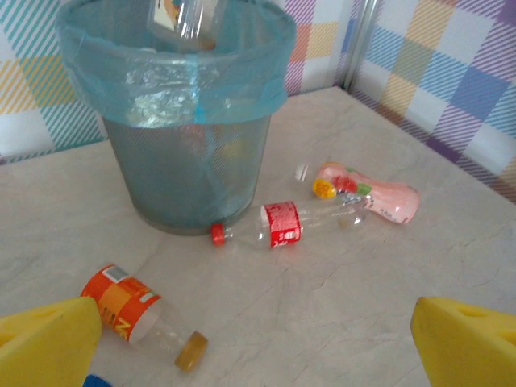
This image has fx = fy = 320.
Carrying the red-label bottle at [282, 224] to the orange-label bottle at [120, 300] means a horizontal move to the left in the frame.
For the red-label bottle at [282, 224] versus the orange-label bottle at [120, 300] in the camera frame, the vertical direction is up.
